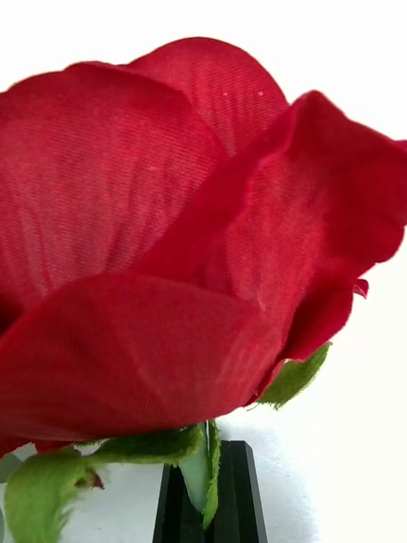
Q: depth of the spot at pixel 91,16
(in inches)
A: 4.3 inches.
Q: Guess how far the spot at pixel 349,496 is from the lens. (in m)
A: 0.110 metres.
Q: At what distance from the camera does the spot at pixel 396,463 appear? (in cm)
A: 10.9 centimetres.
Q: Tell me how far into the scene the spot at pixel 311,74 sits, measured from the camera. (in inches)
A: 4.2 inches.
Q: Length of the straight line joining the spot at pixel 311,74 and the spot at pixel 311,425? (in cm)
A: 10.5 centimetres.
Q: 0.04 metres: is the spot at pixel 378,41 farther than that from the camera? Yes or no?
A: Yes.
